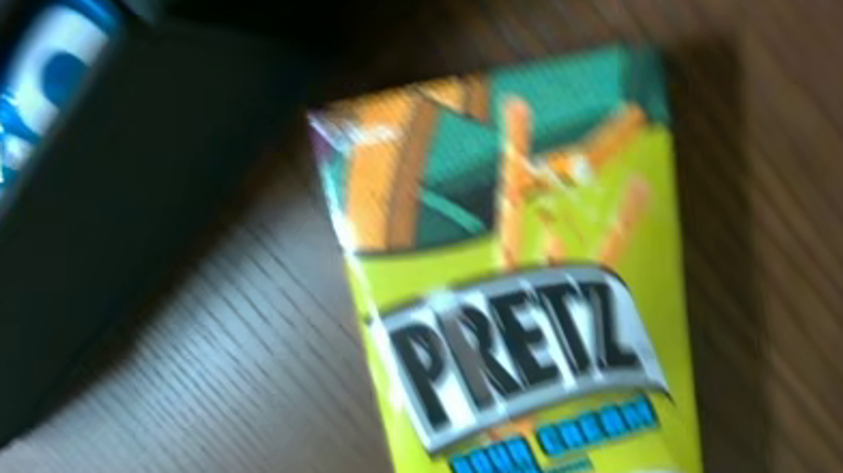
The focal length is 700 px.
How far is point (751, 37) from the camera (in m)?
0.157
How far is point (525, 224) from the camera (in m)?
0.154
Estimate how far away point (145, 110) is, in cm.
13.1
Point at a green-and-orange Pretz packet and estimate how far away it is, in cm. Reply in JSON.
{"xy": [502, 170], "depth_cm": 15.1}
